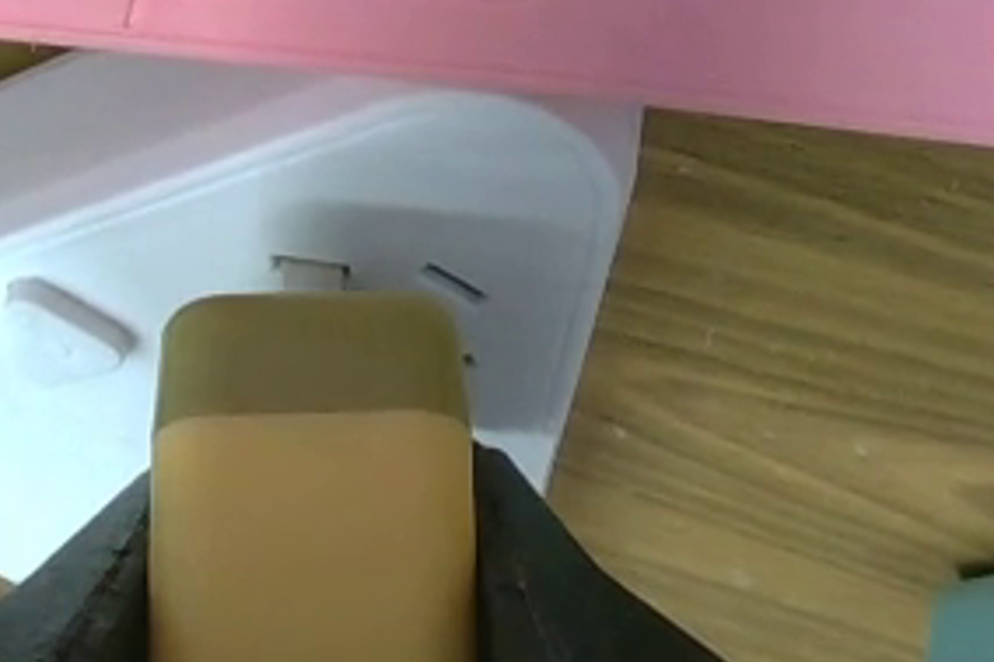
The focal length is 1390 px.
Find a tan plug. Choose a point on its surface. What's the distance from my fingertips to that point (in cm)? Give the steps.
Where the fingertips would meet: at (329, 479), depth ~ 14.9 cm
Tan plug: at (313, 572), depth ~ 10.8 cm
Ahead = object depth - fingertip depth = 10.8 - 14.9 = -4.1 cm
Right of the fingertips ~ 0.0 cm
Down from the fingertips ~ 0.2 cm
Straight-line distance = sqrt(ahead**2 + right**2 + down**2) = sqrt((-4.1)**2 + 0.0**2 + 0.2**2) = 4.1 cm
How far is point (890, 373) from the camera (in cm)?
16.4
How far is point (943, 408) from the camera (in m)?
0.166
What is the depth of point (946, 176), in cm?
13.9
